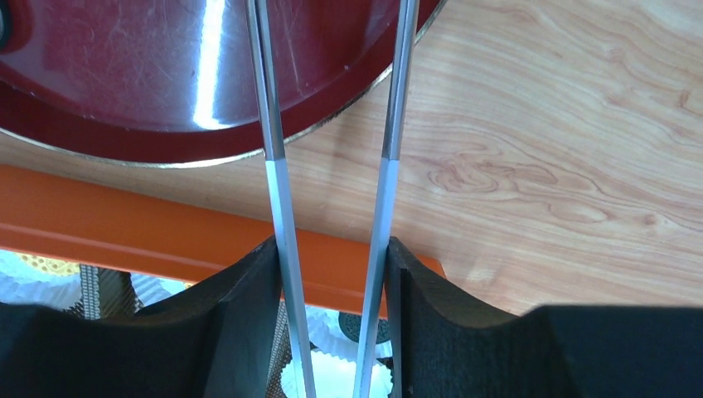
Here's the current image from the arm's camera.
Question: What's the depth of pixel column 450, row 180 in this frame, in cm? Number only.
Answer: 22.0

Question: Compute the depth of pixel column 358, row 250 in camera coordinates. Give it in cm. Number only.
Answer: 23.1

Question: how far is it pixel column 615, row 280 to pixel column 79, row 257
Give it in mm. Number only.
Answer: 346

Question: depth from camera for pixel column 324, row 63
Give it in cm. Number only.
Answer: 17.9

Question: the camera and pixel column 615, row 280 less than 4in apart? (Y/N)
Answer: N

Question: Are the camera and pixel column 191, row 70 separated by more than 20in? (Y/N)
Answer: N

